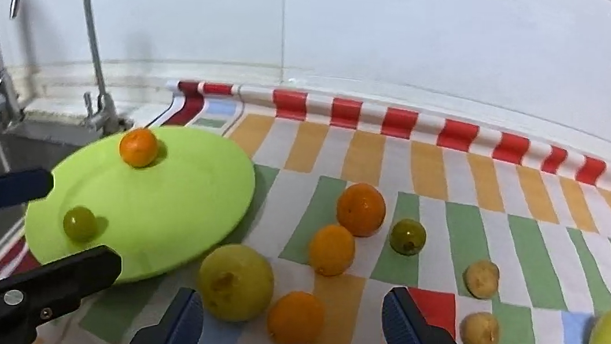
If a robot mixed up left and right and fetched what it thought was the left one of the orange at (362, 207) and the green fruit at (234, 278) in this image, which would it bring, the green fruit at (234, 278) or the orange at (362, 207)?
Answer:
the orange
To grab the orange at (362, 207) from the side while staying clear of the green fruit at (234, 278), approach from its right or left side, camera's view?
Answer:
right
